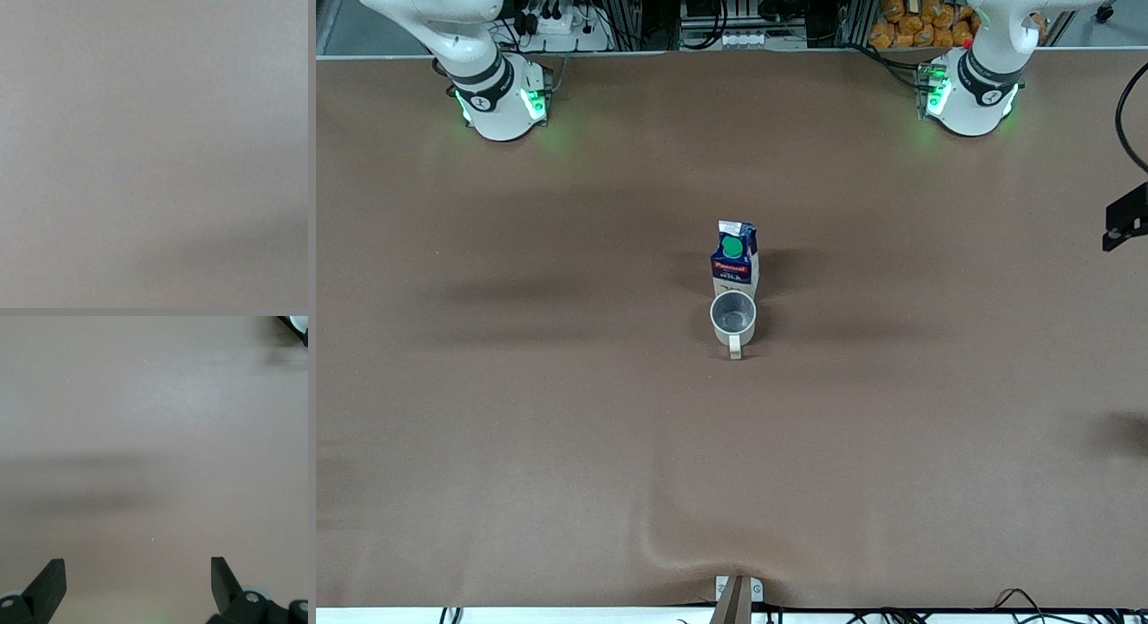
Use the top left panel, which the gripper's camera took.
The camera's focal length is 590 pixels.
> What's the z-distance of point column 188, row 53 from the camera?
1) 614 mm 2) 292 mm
1) 614 mm
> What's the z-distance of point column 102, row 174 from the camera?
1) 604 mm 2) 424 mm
1) 604 mm
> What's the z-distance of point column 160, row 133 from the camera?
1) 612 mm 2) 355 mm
1) 612 mm
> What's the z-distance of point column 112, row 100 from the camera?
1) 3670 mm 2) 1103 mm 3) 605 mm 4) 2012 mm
3) 605 mm
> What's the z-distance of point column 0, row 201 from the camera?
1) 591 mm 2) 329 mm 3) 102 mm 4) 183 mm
1) 591 mm
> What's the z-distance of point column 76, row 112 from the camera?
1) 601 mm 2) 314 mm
1) 601 mm
